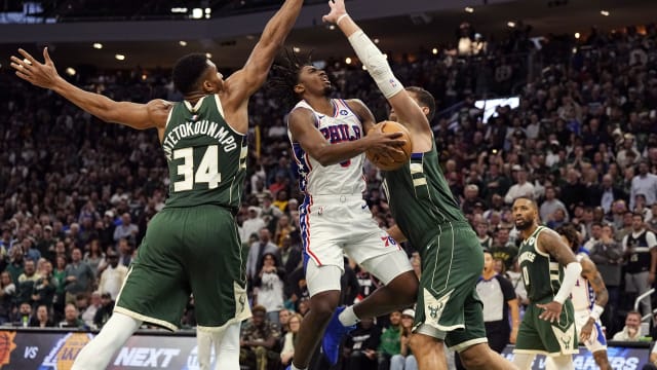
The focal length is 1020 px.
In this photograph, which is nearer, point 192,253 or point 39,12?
point 192,253

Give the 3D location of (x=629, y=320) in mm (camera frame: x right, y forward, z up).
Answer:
(3746, 12727, -1678)

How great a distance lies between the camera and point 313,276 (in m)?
7.30

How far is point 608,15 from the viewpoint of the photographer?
88.7ft

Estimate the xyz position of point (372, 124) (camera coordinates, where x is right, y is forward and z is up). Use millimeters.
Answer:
(320, 7520, 441)

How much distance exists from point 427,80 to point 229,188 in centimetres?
1958

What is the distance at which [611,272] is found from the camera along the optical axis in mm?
14305

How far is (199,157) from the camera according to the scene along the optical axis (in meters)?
6.26

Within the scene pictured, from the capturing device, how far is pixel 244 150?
21.0ft

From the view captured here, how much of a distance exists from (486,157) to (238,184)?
13500mm

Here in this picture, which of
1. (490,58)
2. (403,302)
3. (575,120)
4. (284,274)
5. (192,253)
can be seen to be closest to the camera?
(192,253)

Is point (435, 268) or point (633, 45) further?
point (633, 45)

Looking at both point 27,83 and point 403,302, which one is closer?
point 403,302

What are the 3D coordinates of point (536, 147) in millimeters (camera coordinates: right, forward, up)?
(3798, 18703, 685)

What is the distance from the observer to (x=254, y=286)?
1670 centimetres

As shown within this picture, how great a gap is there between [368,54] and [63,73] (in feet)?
96.4

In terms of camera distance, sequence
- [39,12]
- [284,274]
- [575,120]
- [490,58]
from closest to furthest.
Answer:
[284,274]
[575,120]
[490,58]
[39,12]

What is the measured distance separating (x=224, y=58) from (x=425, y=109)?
85.2 feet

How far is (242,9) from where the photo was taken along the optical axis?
95.2ft

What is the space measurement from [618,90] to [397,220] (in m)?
14.2

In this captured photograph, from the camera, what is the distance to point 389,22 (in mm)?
27672

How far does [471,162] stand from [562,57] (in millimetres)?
5006

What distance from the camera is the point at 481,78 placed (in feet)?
77.6
